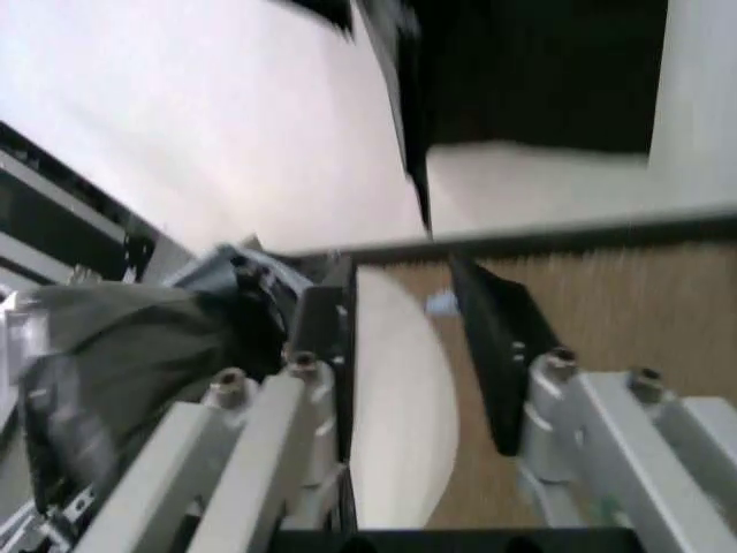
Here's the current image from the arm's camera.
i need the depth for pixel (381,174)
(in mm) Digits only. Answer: 500
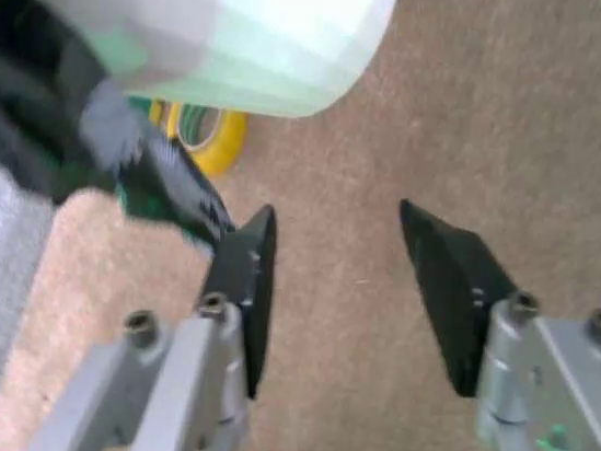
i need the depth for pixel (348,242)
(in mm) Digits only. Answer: 461
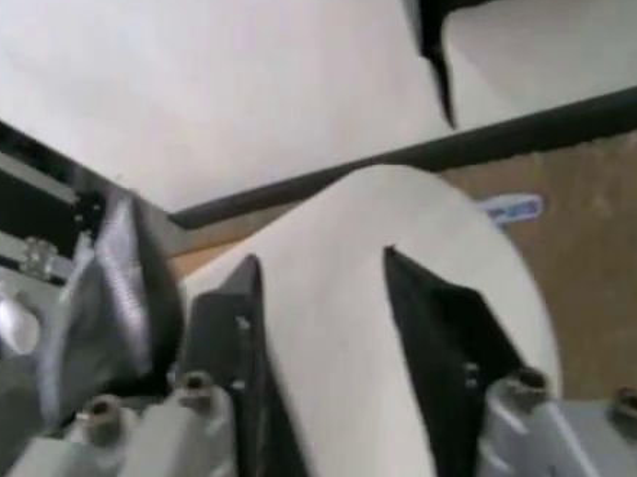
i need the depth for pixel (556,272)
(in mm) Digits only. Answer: 533
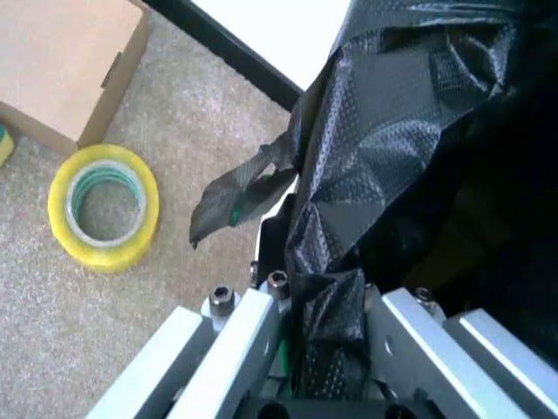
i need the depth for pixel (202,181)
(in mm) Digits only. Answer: 461
